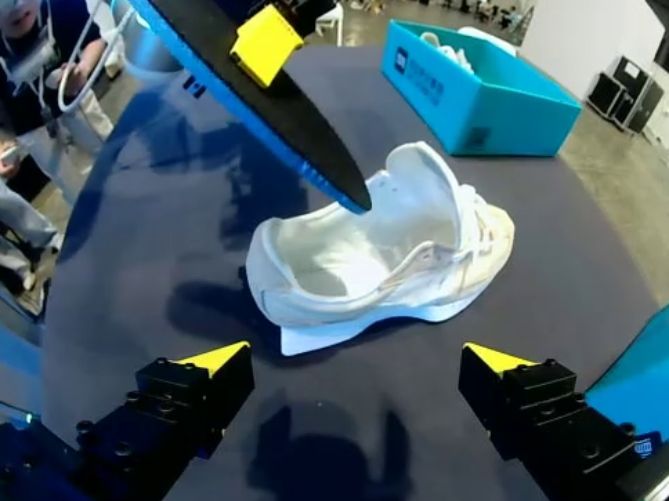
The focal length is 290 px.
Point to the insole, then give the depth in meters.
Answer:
(230, 69), 0.076 meters

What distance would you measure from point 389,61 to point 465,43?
0.24 metres

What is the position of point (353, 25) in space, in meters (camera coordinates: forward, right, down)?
(3.472, 0.209, -3.435)

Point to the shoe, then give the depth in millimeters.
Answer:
[380,256], 283 millimeters

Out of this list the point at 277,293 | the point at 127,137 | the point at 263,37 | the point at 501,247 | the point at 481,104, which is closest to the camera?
the point at 263,37

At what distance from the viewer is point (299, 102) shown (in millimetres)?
128

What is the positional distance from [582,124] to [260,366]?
14.557 feet

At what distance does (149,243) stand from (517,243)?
48.0cm

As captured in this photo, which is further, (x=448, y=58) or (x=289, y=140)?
(x=448, y=58)

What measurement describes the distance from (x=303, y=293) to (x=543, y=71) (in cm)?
646.2

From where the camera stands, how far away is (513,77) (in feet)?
1.71

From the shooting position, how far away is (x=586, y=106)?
3.13m

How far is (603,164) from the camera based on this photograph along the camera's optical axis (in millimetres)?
2022

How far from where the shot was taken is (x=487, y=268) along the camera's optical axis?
257 millimetres

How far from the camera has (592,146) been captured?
87.14 inches

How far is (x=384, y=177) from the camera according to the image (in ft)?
0.71

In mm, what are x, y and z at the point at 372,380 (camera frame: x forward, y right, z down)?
(244, 33, 118)

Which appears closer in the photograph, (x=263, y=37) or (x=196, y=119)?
(x=263, y=37)

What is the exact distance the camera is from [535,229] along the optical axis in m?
0.36
